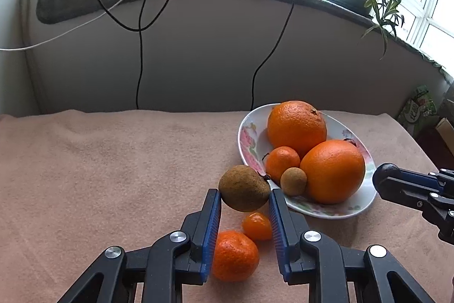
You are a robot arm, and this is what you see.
nearer of the cloth at <68, 161> and the brown fruit at <244, 190> = the brown fruit
the brown fruit at <244, 190>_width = 2.8 cm
distance the brown fruit at <244, 190> to the cloth at <68, 161> = 20.5 cm
